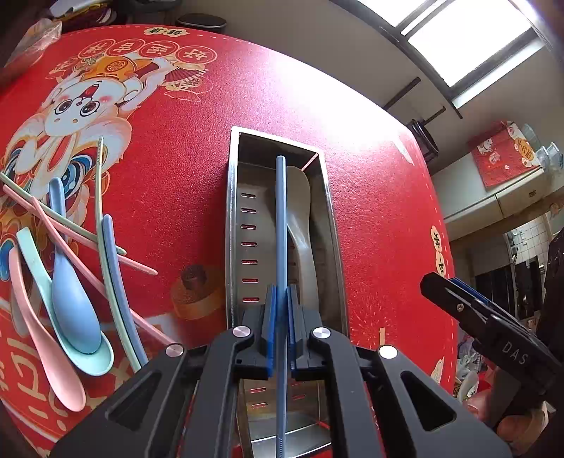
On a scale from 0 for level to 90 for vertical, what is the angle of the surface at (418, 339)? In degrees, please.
0
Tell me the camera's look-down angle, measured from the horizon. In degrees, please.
56
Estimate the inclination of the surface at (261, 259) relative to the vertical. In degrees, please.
89
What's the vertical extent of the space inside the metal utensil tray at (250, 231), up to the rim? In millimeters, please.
40
